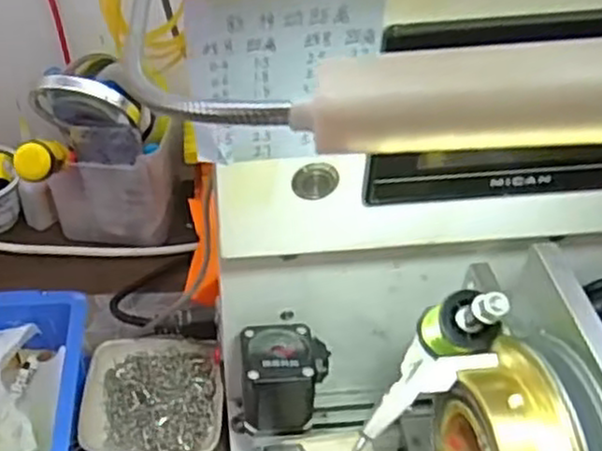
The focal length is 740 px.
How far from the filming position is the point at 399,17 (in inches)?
11.40

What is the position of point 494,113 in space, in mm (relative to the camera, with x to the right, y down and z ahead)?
(41, -24, 171)

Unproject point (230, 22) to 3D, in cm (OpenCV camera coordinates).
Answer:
(-2.7, -7.6, 28.2)

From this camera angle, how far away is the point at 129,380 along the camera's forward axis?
516 millimetres

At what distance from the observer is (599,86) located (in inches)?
6.74

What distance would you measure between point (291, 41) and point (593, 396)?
179 millimetres

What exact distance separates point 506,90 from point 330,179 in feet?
0.558

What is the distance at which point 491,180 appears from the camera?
34.7cm

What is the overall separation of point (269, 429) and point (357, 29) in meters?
0.287

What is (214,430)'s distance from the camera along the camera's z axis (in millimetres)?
488

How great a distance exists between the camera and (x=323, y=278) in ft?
1.440

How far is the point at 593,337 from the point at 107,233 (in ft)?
1.440

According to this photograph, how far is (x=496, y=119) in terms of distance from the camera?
0.563 feet

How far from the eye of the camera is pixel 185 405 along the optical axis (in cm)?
50.1

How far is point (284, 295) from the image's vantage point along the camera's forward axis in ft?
1.459

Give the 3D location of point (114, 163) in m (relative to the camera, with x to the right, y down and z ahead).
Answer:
(-0.150, -0.049, 0.581)
